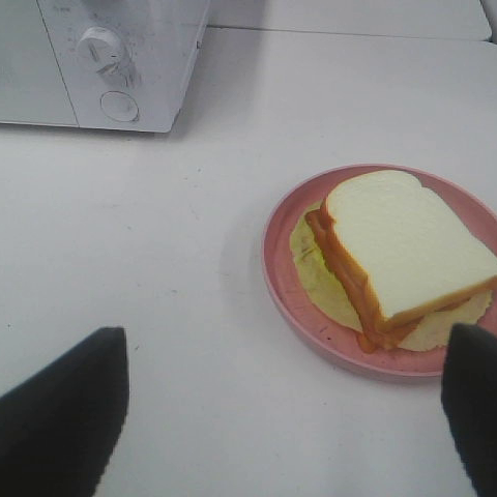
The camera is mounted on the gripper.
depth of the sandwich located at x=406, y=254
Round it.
about 38 cm

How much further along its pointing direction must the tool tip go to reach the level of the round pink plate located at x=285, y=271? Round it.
about 27 cm

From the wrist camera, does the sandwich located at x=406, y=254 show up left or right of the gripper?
right

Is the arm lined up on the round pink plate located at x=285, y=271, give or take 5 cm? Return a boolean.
false

